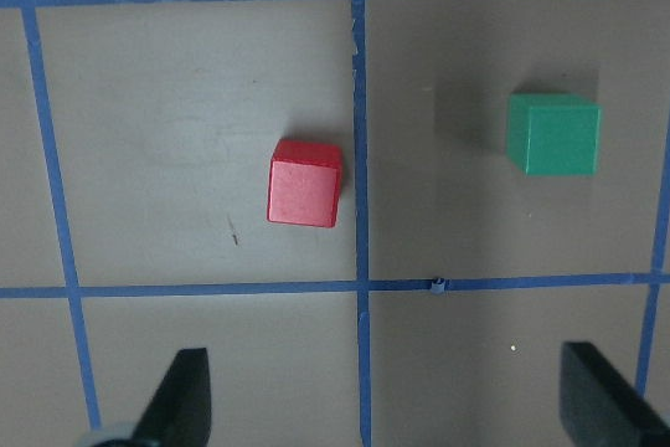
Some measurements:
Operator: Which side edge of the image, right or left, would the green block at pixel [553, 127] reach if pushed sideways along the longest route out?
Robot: Left.
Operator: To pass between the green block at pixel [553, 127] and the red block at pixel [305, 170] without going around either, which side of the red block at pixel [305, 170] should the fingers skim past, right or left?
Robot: Right.
